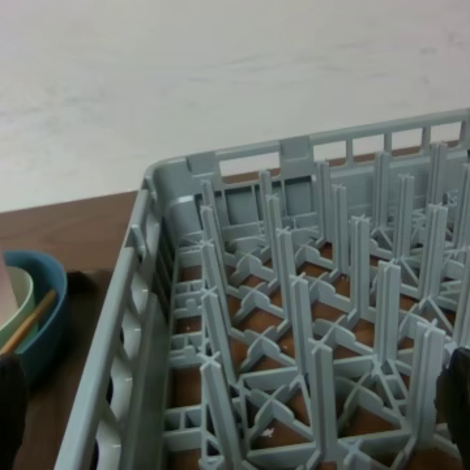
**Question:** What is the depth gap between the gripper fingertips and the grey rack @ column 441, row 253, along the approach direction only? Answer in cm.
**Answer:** 20.6 centimetres

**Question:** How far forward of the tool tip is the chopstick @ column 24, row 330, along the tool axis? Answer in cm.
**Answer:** 18.8 centimetres

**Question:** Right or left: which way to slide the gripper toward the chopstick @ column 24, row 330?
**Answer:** Left

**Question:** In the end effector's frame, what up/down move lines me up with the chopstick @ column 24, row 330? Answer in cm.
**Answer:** 13.0 centimetres down

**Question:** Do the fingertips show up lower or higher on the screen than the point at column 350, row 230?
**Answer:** Lower

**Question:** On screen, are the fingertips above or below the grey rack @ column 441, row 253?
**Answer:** Below

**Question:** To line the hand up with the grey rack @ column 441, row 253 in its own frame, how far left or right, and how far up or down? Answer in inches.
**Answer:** 6.2 inches right and 2.8 inches down

